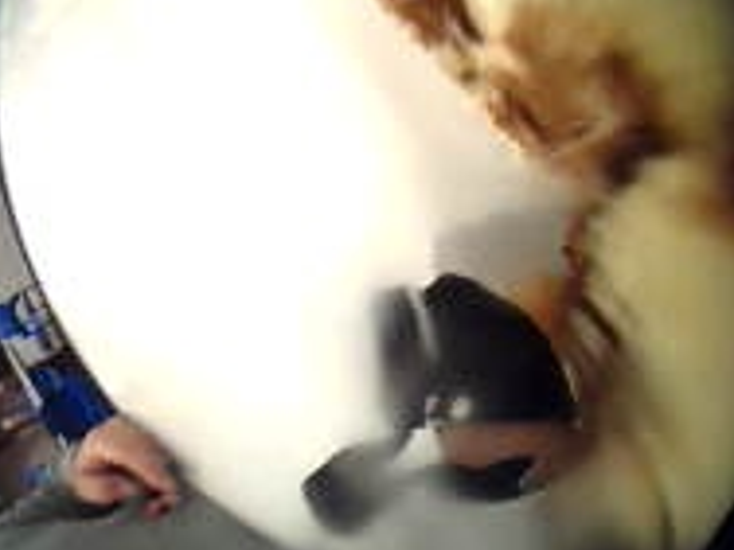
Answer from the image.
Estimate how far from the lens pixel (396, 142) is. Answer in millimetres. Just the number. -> 124
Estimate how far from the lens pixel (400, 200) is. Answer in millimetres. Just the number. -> 132
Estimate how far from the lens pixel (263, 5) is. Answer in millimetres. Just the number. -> 101
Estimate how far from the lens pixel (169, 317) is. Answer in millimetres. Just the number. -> 178
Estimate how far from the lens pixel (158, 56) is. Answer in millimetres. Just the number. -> 115
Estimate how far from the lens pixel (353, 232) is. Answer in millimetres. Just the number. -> 140
